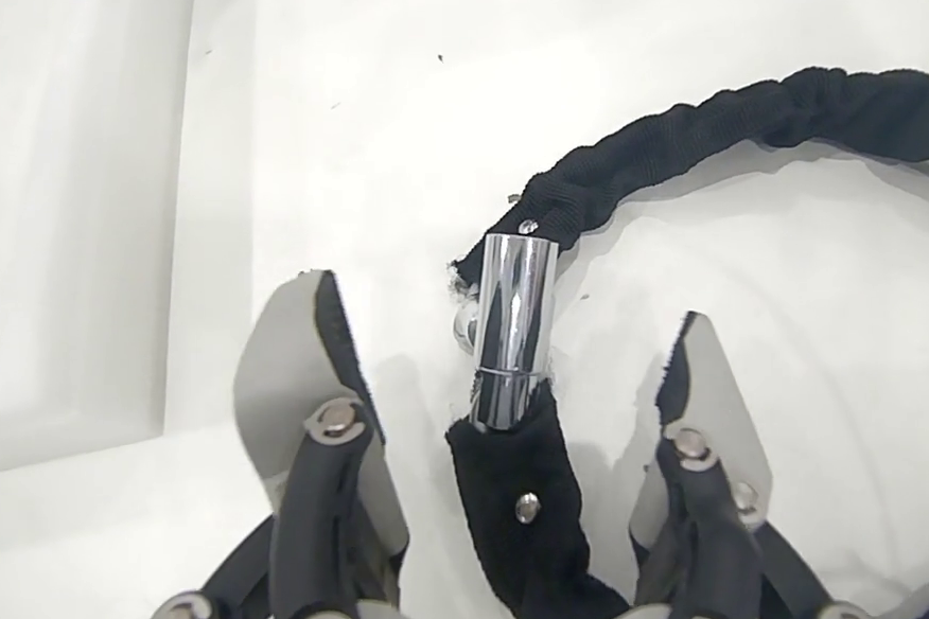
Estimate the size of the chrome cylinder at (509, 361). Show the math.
Physical size ≈ 4.5 cm
Edges: (503, 431), (522, 234)
Size in the image = √((522 - 503)² + (431 - 234)²) = 198 px
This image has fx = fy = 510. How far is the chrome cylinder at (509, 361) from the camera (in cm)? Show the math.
Depth = focal length × physical size / size in the image = 510 × 4.5 / 198 = 11.6 cm
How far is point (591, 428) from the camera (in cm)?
14.5
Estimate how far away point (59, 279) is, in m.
0.145
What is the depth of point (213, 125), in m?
0.208
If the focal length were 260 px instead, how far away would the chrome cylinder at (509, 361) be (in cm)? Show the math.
Depth = focal length × physical size / size in the image = 260 × 4.5 / 198 = 5.9 cm
